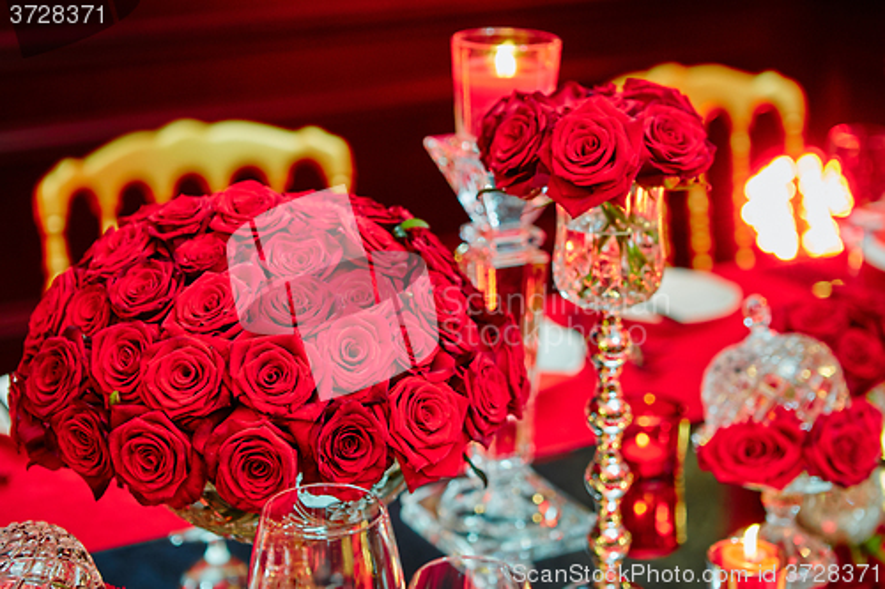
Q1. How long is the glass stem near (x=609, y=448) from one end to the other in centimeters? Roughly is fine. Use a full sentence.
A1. The length of the glass stem near (x=609, y=448) is about 19cm.

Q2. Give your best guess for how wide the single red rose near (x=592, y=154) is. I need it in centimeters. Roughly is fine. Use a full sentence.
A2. The estimated width of the single red rose near (x=592, y=154) is 6cm.

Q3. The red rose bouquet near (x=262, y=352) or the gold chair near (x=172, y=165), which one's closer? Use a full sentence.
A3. Depth-wise, of the gold chair near (x=172, y=165) and the red rose bouquet near (x=262, y=352), the nearer is the red rose bouquet.

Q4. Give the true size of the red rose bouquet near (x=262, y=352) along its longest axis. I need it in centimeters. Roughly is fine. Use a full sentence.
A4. Physically, the red rose bouquet near (x=262, y=352) is about 31cm in length.

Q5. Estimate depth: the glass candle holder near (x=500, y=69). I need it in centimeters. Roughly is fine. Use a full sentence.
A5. The distance from the camera to the glass candle holder near (x=500, y=69) is 110cm.

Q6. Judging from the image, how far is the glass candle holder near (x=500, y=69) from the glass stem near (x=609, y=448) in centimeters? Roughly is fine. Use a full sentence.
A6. The direct distance between the glass candle holder near (x=500, y=69) and the glass stem near (x=609, y=448) works out to 30cm.

